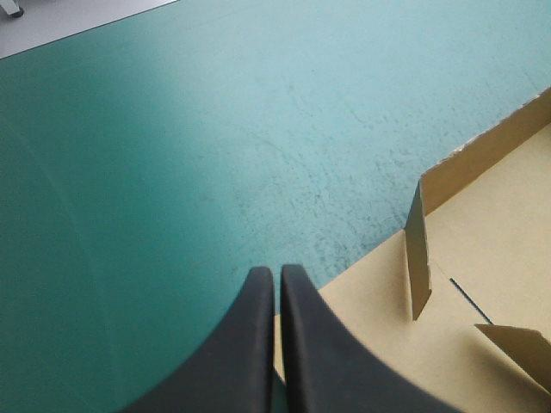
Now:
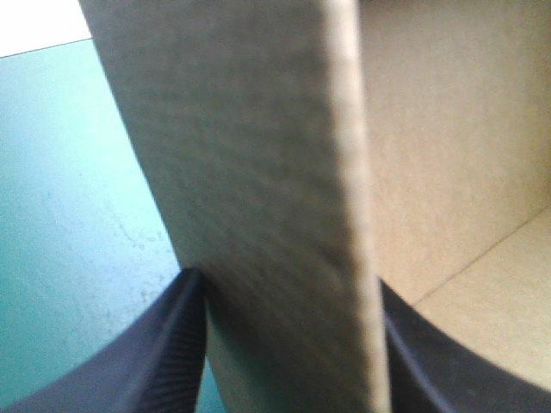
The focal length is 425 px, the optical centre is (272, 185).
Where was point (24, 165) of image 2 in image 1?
[285, 71]
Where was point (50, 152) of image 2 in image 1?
[303, 60]
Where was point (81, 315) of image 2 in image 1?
[346, 184]
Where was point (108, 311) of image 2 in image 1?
[367, 183]
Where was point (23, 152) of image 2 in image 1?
[283, 61]
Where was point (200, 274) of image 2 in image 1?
on the gripper
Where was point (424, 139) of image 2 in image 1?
out of view
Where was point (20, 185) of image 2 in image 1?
[285, 86]
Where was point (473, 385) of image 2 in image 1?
on the gripper
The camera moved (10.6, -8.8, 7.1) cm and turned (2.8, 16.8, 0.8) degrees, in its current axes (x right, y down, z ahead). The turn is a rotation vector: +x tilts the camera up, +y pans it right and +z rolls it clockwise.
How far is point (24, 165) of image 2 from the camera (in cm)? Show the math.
Same point in image 1: (285, 71)
Lens distortion: small
Corrected for the turn = (285, 71) rotated by (-2.8, -16.8, -0.8) degrees = (157, 90)
Shift in x = 157 - 24 = 133 px
Pixels from centre = 157 - 272 = -115 px
Depth = (focal length * move right - pixels from centre * move ahead) / shift = (425 * 10.6 - (-115) * 7.1) / 133 = (4505 - (-816.5)) / 133 = 5321.5 / 133 = 40.0 cm
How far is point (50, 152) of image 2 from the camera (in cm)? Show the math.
Same point in image 1: (303, 60)
Lens distortion: small
Corrected for the turn = (303, 60) rotated by (-2.8, -16.8, -0.8) degrees = (176, 80)
Shift in x = 176 - 50 = 126 px
Pixels from centre = 176 - 272 = -96 px
Depth = (focal length * move right - pixels from centre * move ahead) / shift = (425 * 10.6 - (-96) * 7.1) / 126 = (4505 - (-681.6)) / 126 = 5186.6 / 126 = 41.2 cm
